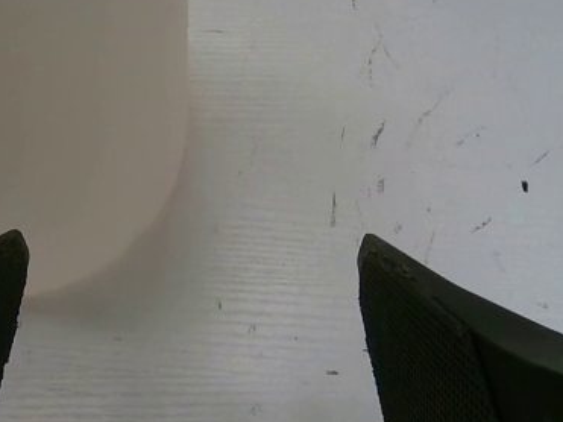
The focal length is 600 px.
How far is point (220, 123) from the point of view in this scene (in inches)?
10.85

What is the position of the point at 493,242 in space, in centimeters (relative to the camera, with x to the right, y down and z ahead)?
(9.0, 1.3, 26.6)

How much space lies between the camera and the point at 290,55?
0.293m

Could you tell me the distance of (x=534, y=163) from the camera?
282 millimetres

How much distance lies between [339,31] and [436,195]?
0.097 meters

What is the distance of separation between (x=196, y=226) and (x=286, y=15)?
0.122 metres

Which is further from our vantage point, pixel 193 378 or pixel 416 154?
pixel 416 154

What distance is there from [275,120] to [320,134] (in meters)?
0.022

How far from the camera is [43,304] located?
23.8cm

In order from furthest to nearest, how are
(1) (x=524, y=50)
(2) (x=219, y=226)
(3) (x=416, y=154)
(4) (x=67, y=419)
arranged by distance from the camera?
(1) (x=524, y=50), (3) (x=416, y=154), (2) (x=219, y=226), (4) (x=67, y=419)

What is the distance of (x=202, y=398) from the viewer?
0.759 ft

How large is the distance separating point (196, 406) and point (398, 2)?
0.220 meters

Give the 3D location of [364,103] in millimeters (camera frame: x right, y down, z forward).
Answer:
(39, -51, 286)

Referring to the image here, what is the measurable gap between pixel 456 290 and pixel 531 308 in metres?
0.166

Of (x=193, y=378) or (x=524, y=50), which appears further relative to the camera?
(x=524, y=50)

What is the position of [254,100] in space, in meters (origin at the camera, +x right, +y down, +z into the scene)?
(-0.013, -0.052, 0.282)

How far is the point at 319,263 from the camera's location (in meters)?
0.255

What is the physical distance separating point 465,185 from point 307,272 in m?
0.083

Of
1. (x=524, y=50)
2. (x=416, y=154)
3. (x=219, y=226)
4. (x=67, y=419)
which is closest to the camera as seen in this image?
(x=67, y=419)

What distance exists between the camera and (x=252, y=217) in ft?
0.853

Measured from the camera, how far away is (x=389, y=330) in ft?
0.409

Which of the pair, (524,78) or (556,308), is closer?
(556,308)

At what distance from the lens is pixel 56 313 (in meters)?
0.237
